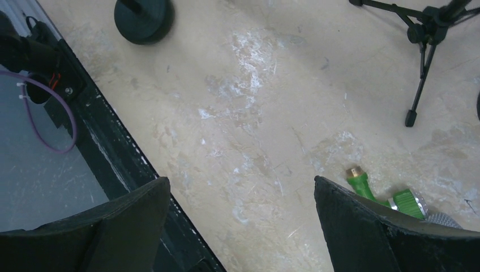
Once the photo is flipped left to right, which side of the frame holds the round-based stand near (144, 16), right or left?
right
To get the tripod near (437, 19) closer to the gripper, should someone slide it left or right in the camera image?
left
